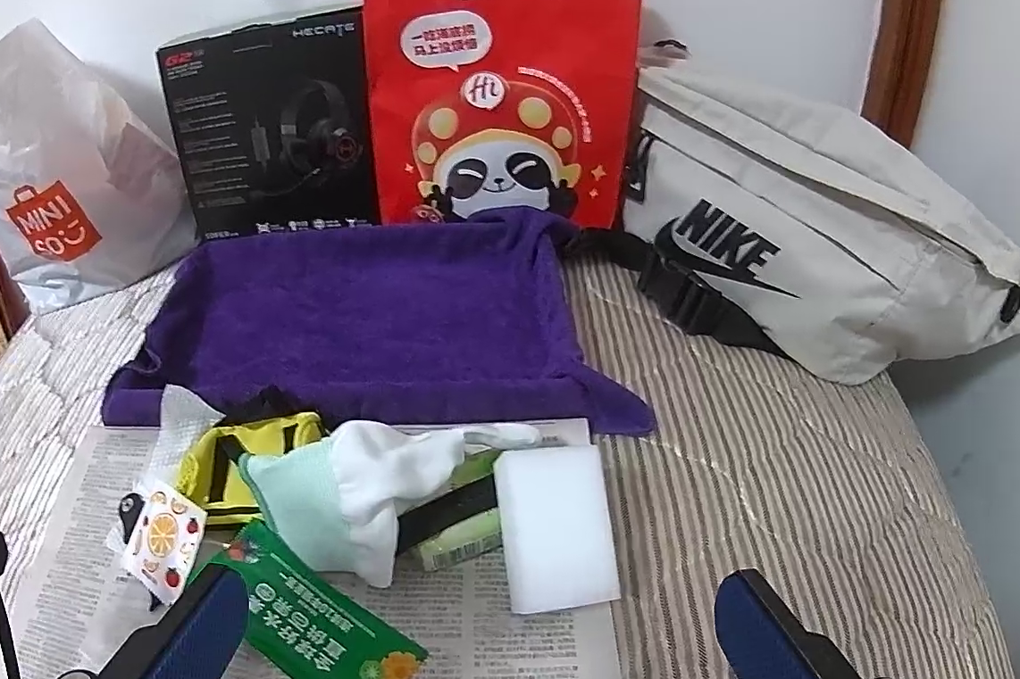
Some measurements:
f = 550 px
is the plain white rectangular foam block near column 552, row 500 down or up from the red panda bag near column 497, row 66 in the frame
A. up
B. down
B
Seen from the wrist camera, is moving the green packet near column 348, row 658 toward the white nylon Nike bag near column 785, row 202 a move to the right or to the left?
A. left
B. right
B
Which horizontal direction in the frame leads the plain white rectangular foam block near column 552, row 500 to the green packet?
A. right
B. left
B
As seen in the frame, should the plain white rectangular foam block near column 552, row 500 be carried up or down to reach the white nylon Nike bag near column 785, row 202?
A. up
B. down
A
